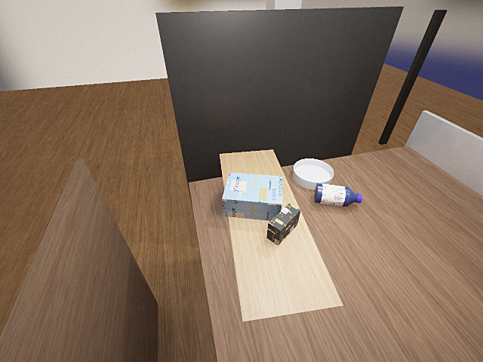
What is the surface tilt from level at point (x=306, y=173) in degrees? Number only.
0
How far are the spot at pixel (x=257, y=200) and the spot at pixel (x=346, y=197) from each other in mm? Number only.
297
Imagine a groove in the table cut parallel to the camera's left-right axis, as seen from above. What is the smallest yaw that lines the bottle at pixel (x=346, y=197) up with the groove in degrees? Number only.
11
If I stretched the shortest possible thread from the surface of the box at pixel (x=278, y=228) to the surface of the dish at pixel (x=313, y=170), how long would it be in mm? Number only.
173
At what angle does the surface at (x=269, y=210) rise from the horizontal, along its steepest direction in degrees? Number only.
90
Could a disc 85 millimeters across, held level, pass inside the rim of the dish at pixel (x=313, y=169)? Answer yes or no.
Yes.
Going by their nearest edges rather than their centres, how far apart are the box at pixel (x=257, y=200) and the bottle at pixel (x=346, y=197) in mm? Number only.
119
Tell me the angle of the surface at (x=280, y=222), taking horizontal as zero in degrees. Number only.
1
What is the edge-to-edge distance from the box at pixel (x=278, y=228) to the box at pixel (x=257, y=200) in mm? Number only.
7
